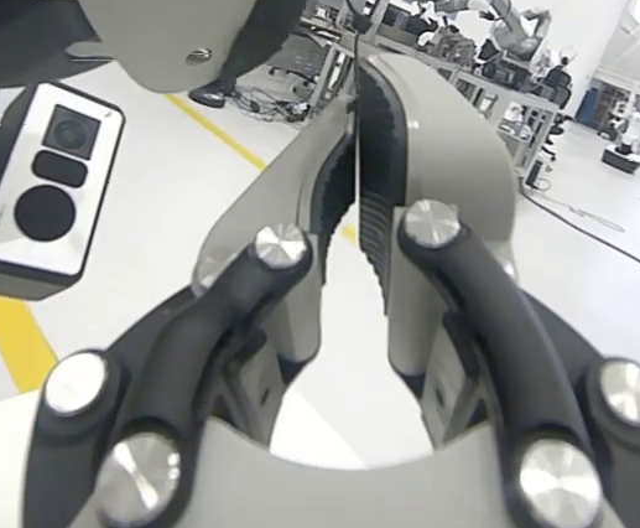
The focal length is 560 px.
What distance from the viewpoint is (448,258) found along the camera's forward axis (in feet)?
0.271

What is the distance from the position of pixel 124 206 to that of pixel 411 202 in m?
2.146

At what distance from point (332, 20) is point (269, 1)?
169.78 inches

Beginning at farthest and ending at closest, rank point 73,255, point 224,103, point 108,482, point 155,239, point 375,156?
point 224,103 → point 155,239 → point 73,255 → point 375,156 → point 108,482

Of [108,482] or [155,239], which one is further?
[155,239]

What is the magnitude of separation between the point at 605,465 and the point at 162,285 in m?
1.804

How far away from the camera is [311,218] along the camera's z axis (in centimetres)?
9.7

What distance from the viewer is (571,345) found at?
3.09 inches

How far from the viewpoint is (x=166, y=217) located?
2.147 metres

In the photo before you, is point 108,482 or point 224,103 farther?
point 224,103

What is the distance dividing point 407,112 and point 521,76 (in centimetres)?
424.9

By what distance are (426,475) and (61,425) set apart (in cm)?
4.1

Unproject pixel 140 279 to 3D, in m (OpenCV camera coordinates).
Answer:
(-0.533, 0.019, 1.780)

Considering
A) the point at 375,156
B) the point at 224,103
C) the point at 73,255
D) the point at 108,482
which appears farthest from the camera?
the point at 224,103

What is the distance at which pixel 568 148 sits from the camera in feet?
20.261

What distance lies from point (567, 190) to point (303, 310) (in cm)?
530.6

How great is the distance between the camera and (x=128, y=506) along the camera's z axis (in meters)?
0.063

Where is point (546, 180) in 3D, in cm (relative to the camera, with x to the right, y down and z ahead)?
(207.9, -77.3, 493.5)

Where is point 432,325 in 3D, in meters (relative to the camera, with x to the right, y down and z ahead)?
(0.017, 0.008, 0.089)

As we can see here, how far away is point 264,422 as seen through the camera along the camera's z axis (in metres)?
0.094

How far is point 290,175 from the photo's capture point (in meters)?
0.102

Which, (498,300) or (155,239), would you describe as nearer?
(498,300)

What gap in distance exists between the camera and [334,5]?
397.2 centimetres
